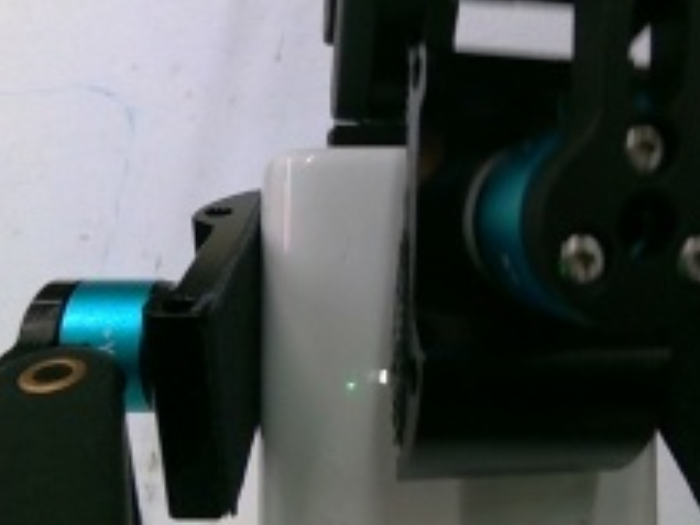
Q: Measure how far the point at (411, 510) and the point at (219, 133) are from each other. Give it in cm.
A: ~24.3 cm
Q: Tell me: the point at (87, 153) or the point at (592, 516), which is nearer the camera?
A: the point at (592, 516)
Q: Please determine how far apart the point at (592, 516) and the point at (470, 424) are. Give it in cm.
A: ~2.4 cm
Q: What is the distance between the point at (87, 153) and the point at (123, 199), measured point to point, in cm?
A: ~3.3 cm
